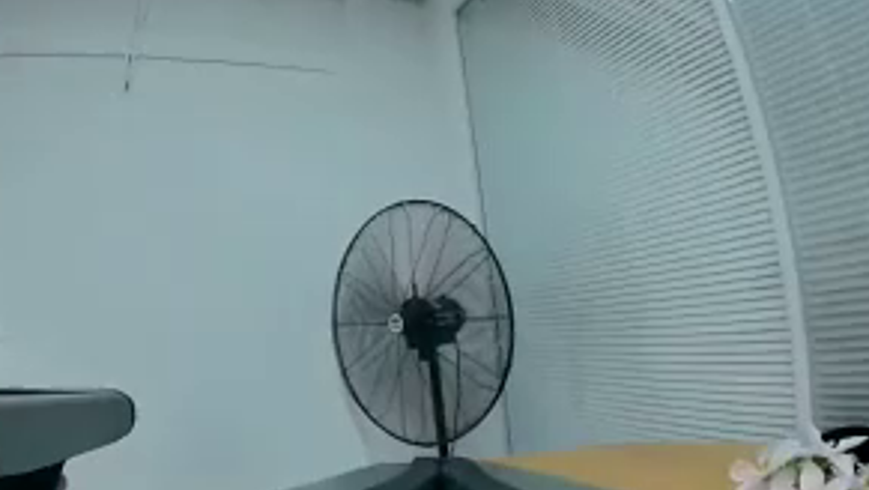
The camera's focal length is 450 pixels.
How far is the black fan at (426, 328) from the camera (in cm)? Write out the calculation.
Real size ≈ 56.5 cm
Endpoints: (335, 328), (512, 328)
Size in the image = 512 - 335 = 177 px
Depth = focal length × real size / size in the image = 450 × 56.5 / 177 = 143.6 cm
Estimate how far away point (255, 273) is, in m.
1.62
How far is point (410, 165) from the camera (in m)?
2.00
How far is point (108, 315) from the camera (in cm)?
137.0
